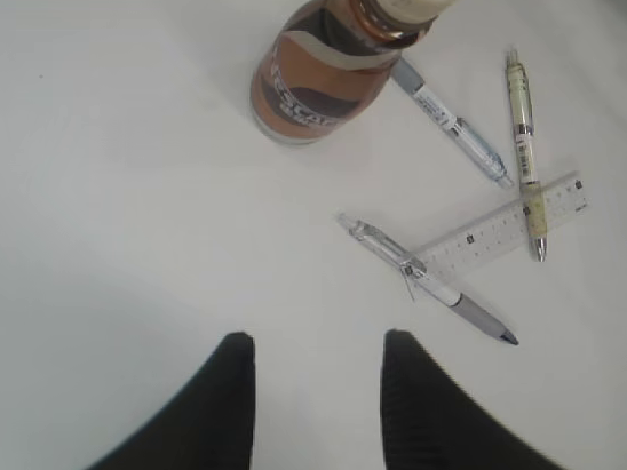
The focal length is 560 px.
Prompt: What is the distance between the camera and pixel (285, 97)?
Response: roughly 27.9 centimeters

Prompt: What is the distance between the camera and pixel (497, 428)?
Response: roughly 8.3 centimeters

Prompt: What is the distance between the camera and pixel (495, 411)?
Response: roughly 37.9 centimeters

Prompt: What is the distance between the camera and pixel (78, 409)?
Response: roughly 29.5 centimeters

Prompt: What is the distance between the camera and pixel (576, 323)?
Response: roughly 40.6 centimeters

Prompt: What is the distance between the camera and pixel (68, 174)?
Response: roughly 30.1 centimeters

